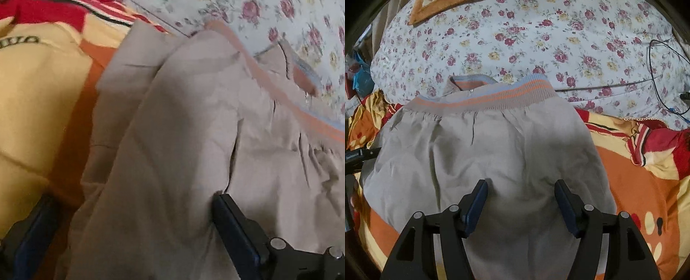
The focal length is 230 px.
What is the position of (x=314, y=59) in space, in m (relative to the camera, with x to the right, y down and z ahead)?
(0.210, -0.112, 0.264)

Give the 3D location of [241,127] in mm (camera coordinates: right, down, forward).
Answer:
(45, -8, 141)

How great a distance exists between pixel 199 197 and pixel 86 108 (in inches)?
3.59

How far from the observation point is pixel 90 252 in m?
0.08

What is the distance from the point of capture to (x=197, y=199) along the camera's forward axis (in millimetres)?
102

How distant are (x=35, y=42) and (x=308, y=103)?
1.022 feet

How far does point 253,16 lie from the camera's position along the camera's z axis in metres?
0.23

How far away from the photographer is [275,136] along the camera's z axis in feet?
0.54

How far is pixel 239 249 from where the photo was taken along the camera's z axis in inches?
3.22

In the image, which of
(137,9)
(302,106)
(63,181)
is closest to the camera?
(63,181)

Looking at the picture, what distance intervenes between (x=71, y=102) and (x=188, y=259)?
0.12m

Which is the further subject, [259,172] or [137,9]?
[137,9]

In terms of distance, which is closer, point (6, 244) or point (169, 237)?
point (6, 244)

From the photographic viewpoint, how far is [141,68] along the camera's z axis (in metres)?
0.15

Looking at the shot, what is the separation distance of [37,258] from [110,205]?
0.04 metres

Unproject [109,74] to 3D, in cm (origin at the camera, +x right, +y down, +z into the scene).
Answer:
(-4.3, -4.6, 14.7)

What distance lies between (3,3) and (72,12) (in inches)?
3.07

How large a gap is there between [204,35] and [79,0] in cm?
14.2

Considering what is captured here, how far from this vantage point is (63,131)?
12.2 centimetres

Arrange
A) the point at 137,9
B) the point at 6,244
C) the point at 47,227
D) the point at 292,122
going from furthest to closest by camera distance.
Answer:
the point at 137,9, the point at 292,122, the point at 47,227, the point at 6,244

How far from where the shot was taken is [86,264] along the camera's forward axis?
0.253ft

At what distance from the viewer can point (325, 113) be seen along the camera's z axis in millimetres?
268

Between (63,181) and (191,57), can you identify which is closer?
(63,181)
